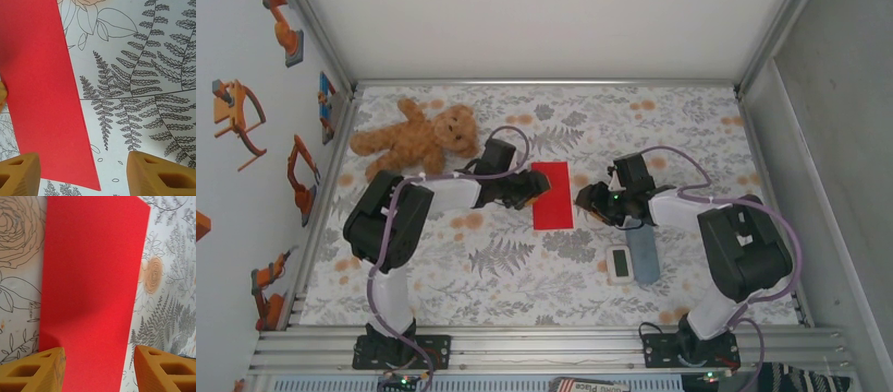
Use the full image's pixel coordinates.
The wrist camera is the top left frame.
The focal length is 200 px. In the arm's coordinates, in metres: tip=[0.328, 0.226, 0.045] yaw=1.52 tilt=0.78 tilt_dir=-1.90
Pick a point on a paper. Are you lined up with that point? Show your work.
Paper: at (32, 70)
Where the gripper would land if lowered vertically: (120, 138)
Error right in the picture ≈ -0.083 m
Error up in the picture ≈ 0.031 m
Picture right, in the arm's axes = (cos(yaw), sin(yaw)) = (cos(1.52), sin(1.52)) = (0.051, 0.999)
Picture up, in the arm's axes = (-sin(yaw), cos(yaw)) = (-0.999, 0.051)
Move = error right * picture right + error up * picture up = -0.083 * (0.051, 0.999) + 0.031 * (-0.999, 0.051) = (-0.035, -0.081) m
Target = tip + move = (0.328, 0.226) + (-0.035, -0.081) = (0.293, 0.145) m
Distance to move = sqrt((-0.035)^2 + (-0.081)^2) = 0.088 m
Lined up (within 0.02 m)? 0.088 >= 0.02, so no
